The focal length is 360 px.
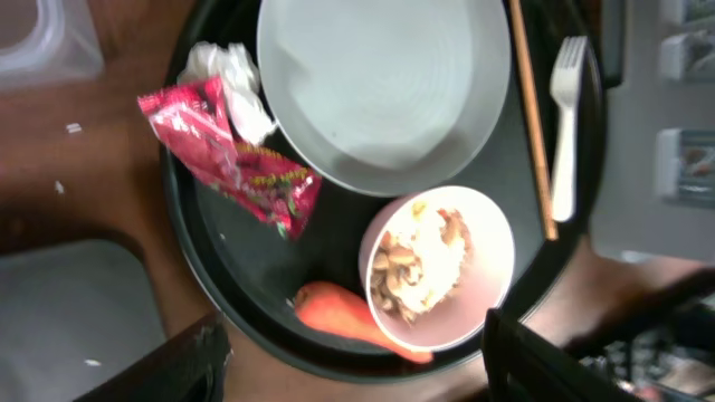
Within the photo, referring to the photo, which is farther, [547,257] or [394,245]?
[547,257]

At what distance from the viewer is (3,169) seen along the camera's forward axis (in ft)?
0.657

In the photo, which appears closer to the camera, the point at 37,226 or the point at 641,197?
the point at 37,226

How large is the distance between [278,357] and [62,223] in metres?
0.159

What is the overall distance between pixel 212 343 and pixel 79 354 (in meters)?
0.209

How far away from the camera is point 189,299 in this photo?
245mm

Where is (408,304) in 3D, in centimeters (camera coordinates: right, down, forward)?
(3.6, 7.6, 26.6)

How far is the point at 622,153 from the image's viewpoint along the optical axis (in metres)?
0.323

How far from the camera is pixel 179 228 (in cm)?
21.6

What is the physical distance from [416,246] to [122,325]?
8.05 inches

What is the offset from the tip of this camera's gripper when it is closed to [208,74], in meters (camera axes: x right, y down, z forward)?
(-0.078, -0.100, 0.094)

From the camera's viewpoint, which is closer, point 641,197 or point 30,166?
point 30,166

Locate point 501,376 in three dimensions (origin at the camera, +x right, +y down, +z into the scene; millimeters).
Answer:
(34, 42, 85)

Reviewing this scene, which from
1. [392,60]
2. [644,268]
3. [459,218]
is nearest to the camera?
[392,60]

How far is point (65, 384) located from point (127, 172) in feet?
0.461

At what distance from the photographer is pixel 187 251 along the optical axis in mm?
220

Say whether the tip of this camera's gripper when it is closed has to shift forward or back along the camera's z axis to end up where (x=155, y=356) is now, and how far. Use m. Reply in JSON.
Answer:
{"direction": "back", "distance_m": 0.027}

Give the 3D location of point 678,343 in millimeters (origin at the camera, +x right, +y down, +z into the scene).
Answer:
(354, 159, 398)

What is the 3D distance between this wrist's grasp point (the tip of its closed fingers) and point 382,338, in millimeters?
190

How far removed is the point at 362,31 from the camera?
9.90 inches

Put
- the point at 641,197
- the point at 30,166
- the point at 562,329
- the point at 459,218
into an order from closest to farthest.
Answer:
1. the point at 30,166
2. the point at 459,218
3. the point at 641,197
4. the point at 562,329

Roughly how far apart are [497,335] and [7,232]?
0.263 m

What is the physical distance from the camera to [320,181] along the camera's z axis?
25.1cm

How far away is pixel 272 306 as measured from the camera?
26.4cm

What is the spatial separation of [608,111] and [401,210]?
0.751ft

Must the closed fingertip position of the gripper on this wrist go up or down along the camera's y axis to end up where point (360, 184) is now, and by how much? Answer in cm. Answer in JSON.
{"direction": "up", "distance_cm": 4.4}

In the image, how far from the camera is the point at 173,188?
8.29 inches
